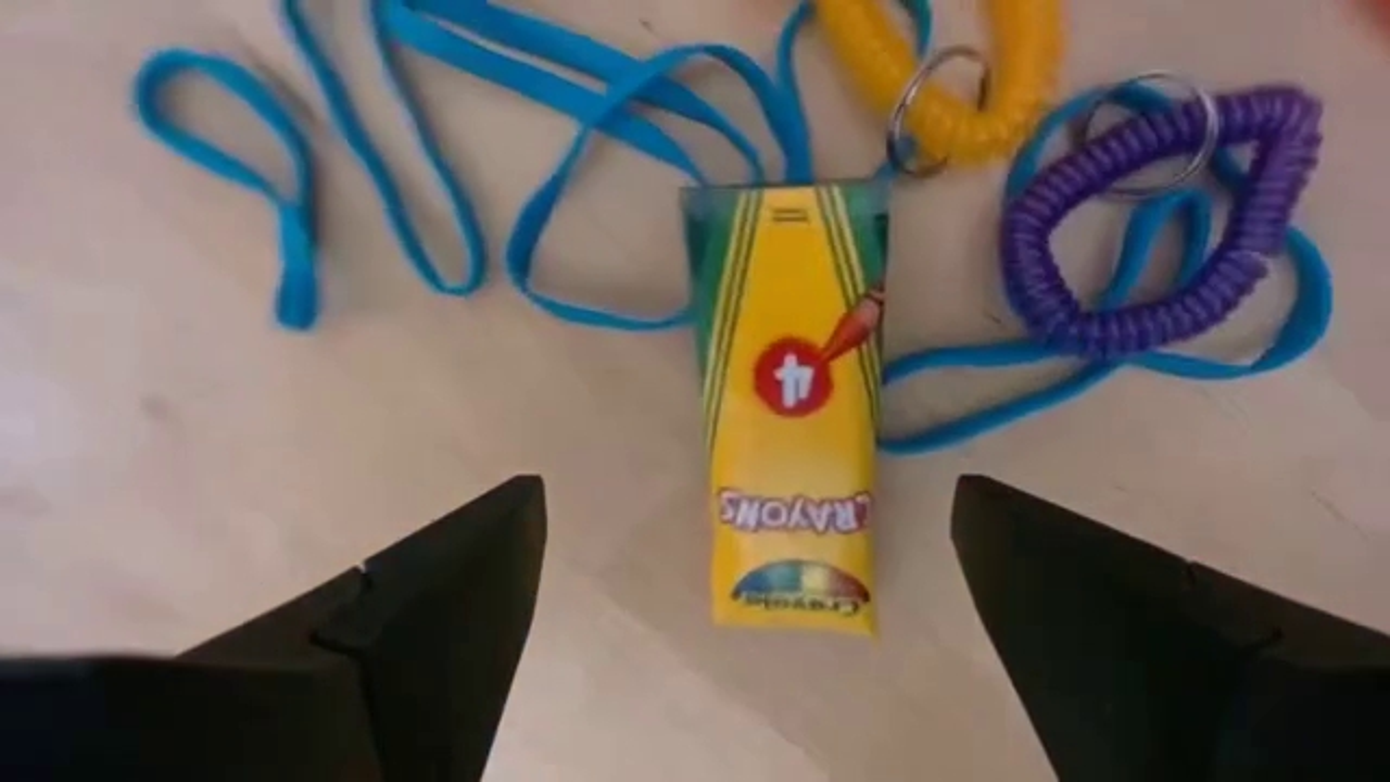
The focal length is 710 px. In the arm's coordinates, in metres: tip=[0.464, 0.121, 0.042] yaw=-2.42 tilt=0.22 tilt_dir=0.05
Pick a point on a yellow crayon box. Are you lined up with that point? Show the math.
Yellow crayon box: at (793, 402)
Spot straight below the gripper: (774, 451)
Error right in the picture ≈ 0.003 m
Error up in the picture ≈ 0.009 m
Picture right, in the arm's axes = (cos(yaw), sin(yaw)) = (cos(-2.42), sin(-2.42)) = (-0.751, -0.661)
Picture up, in the arm's axes = (-sin(yaw), cos(yaw)) = (0.661, -0.751)
Move = error right * picture right + error up * picture up = 0.003 * (-0.751, -0.661) + 0.009 * (0.661, -0.751) = (0.004, -0.009) m
New position = tip + move = (0.464, 0.121) + (0.004, -0.009) = (0.468, 0.112) m
Distance to move = sqrt(0.004^2 + (-0.009)^2) = 0.010 m
Lined up (within 0.02 m)? 0.010 < 0.02, so yes
